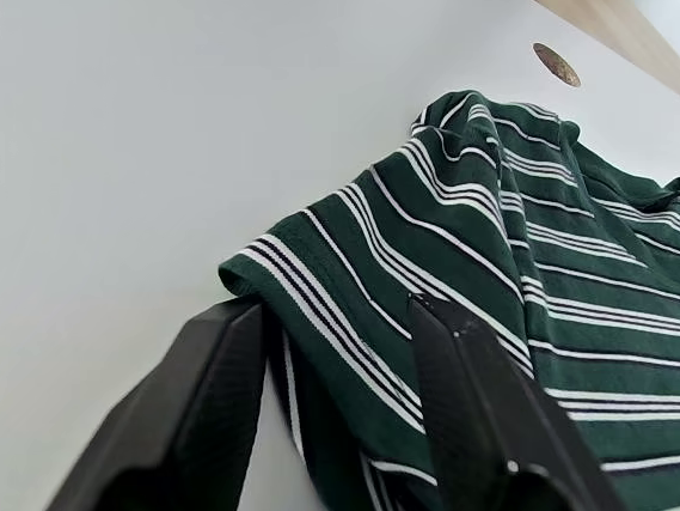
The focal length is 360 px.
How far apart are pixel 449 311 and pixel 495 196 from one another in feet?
0.322

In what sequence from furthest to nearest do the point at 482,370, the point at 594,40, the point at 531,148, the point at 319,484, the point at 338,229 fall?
1. the point at 594,40
2. the point at 531,148
3. the point at 338,229
4. the point at 319,484
5. the point at 482,370

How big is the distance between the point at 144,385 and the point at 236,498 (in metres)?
0.032

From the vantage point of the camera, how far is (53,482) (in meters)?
0.079

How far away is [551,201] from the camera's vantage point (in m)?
0.205

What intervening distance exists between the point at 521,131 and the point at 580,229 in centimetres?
6.8

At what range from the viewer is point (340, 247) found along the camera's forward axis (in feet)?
0.390

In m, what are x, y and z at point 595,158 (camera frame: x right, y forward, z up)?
(0.174, 0.248, 0.066)

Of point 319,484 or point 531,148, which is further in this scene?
point 531,148

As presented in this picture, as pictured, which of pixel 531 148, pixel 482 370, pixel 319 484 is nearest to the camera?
pixel 482 370

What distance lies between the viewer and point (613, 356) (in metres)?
0.155

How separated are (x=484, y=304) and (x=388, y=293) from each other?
41mm

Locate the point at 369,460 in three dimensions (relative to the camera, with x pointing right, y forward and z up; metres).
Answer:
(0.008, 0.091, -0.054)

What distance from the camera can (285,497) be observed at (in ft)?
0.289

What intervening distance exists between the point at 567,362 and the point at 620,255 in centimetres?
10.0

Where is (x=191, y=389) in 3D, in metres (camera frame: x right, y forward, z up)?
(-0.025, 0.059, -0.022)

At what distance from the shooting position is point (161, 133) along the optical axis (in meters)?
0.132

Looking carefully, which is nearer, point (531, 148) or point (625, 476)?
point (625, 476)

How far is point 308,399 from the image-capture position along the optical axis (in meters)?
0.094

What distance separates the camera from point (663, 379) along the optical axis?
0.155 meters

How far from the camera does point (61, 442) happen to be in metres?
0.083

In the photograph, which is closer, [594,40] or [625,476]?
[625,476]

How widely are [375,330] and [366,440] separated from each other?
0.031 meters
